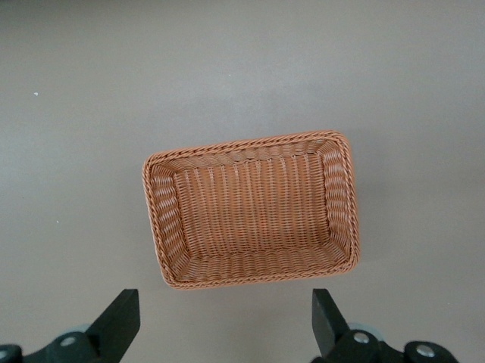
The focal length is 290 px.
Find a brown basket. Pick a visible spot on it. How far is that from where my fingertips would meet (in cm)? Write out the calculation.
Where the fingertips would meet: pixel (226, 295), depth ≈ 16.4 cm
Brown basket: pixel (260, 209), depth ≈ 54.4 cm
Ahead = object depth − fingertip depth = 54.4 − 16.4 = 38.0 cm
Right of the fingertips ≈ 3.9 cm
Down from the fingertips ≈ -1.6 cm
Total distance = √(ahead² + right² + down²) = √(38.0² + 3.9² + (-1.6)²) = 38.2 cm
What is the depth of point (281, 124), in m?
0.525
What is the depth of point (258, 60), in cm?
51.1
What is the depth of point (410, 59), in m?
0.500
